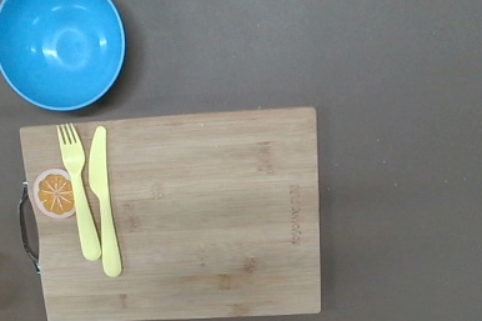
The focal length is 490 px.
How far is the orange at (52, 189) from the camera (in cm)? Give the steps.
True size ~ 5.6 cm
Endpoints: (50, 169), (55, 218)
Apparent size = sqrt((55 - 50)**2 + (218 - 169)**2) = 49 px
Distance = focal length * true size / apparent size = 490 * 5.6 / 49 = 56.0 cm
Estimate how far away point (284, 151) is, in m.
0.53
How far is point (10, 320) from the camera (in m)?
0.61
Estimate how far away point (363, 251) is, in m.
0.56
